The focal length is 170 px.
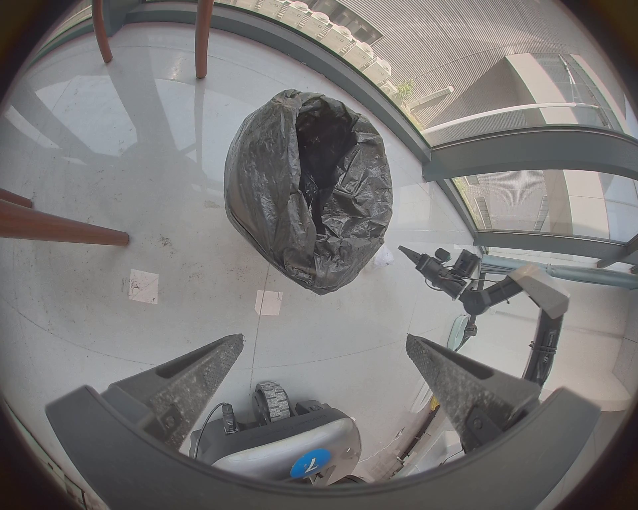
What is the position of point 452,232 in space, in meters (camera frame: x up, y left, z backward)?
(0.169, -0.991, -1.084)

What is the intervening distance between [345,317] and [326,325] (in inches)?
3.09

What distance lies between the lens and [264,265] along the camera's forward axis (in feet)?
1.328

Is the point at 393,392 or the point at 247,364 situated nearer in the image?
the point at 247,364

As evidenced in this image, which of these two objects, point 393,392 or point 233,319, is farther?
point 393,392

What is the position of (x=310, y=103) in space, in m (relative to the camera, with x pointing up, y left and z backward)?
(0.188, 0.010, -0.170)

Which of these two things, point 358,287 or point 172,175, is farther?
point 358,287

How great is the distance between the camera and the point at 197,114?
27.2 centimetres

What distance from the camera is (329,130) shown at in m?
0.222

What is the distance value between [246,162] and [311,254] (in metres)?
0.107

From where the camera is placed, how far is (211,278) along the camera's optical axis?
0.341 m

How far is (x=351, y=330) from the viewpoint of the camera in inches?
23.21

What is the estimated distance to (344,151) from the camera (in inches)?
8.97

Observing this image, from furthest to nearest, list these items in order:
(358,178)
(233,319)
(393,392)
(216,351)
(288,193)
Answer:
(393,392)
(233,319)
(358,178)
(288,193)
(216,351)

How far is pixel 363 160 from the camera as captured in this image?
0.223 meters

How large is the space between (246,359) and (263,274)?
0.237m

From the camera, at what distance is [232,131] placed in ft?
1.062

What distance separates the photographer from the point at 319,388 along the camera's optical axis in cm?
54.0

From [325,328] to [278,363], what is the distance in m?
0.178

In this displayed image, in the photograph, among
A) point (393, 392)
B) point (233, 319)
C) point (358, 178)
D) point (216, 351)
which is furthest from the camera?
point (393, 392)

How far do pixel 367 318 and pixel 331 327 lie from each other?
172mm

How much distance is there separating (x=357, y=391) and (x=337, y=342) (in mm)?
373

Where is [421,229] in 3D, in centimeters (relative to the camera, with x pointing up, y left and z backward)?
(13.2, -52.5, -79.6)
